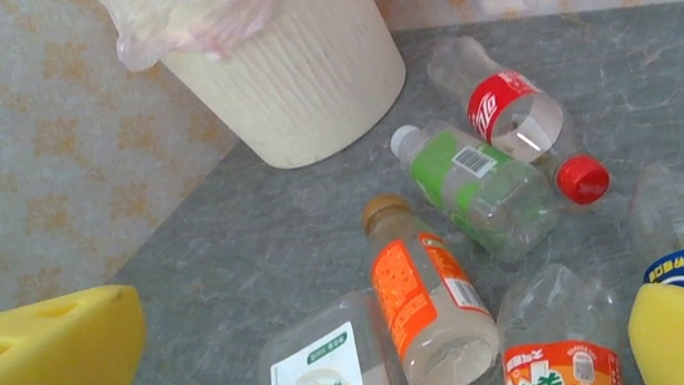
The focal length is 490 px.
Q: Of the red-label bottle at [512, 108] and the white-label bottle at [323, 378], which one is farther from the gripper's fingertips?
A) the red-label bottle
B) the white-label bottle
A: A)
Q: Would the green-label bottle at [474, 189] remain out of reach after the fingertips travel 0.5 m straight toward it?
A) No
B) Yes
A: A)
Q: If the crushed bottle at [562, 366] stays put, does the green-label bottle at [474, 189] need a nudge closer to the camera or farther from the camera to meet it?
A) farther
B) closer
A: B)
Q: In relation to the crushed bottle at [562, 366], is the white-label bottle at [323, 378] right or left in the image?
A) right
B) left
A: B)
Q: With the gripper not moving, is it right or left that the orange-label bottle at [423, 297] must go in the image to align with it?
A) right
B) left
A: B)
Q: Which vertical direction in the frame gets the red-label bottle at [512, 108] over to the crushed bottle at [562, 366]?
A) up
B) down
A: B)
